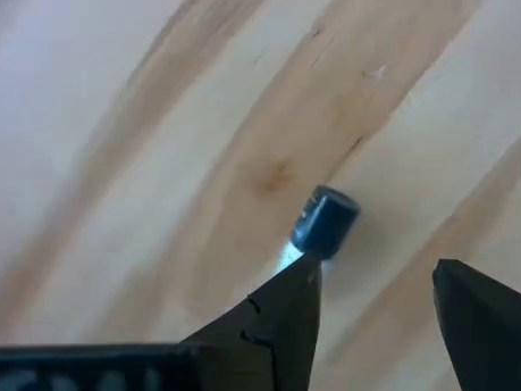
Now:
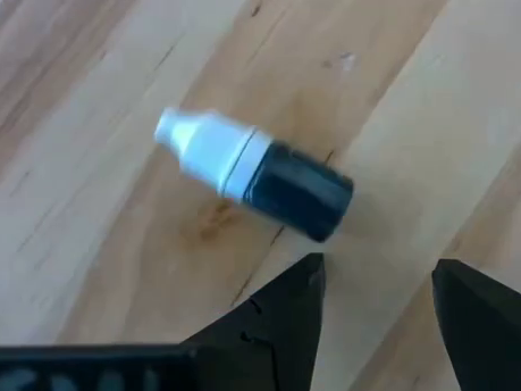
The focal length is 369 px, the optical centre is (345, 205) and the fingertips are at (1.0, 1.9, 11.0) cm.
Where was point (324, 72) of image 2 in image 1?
[361, 79]
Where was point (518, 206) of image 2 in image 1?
[508, 196]
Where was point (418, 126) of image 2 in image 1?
[428, 125]
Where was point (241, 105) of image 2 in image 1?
[300, 100]
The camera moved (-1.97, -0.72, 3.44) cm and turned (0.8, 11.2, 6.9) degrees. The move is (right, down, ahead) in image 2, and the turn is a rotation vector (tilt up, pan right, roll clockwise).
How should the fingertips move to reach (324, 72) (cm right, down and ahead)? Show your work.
Same point in image 1: (361, 79)
Lens distortion: small
With the camera's turn undone = (361, 79) rotated by (-0.8, -11.2, -6.9) degrees = (273, 86)
Shift in x = 273 - 324 = -51 px
Pixels from centre = 273 - 345 = -72 px
Depth = (focal length * move right - pixels from centre * move ahead) / shift = (369 * (-1.97) - (-72) * 3.44) / (-51) = (-726.93 - (-247.68)) / (-51) = -479.25 / (-51) = 9.4 cm
Right of the camera = (x - centre x) * depth / focal length = (324 - 345) * 9.4 / 369 = -0.5 cm
Down from the camera = (y - centre y) * depth / focal length = (72 - 205) * 9.4 / 369 = -3.4 cm
Offset = (right, down, depth) - fingertips = (-0.5, -3.4, 9.4) - (1.0, 1.9, 11.0) = (-1.5, -5.3, -1.6) cm
If I closed now, would that point be between the fingertips? no
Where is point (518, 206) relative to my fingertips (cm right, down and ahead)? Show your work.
Same point in image 1: (508, 196)
Lens distortion: small
With the camera's turn undone = (508, 196) rotated by (-0.8, -11.2, -6.9) degrees = (426, 187)
Shift in x = 426 - 518 = -92 px
Pixels from centre = 426 - 345 = 81 px
Depth = (focal length * move right - pixels from centre * move ahead) / shift = (369 * (-1.97) - 81 * 3.44) / (-92) = (-726.93 - 278.64) / (-92) = -1005.57 / (-92) = 10.9 cm
Right of the camera = (x - centre x) * depth / focal length = (518 - 345) * 10.9 / 369 = 5.1 cm
Down from the camera = (y - centre y) * depth / focal length = (206 - 205) * 10.9 / 369 = 0.0 cm
Offset = (right, down, depth) - fingertips = (5.1, 0.0, 10.9) - (1.0, 1.9, 11.0) = (4.1, -1.9, -0.1) cm
If I closed now, would that point be between the fingertips? maybe
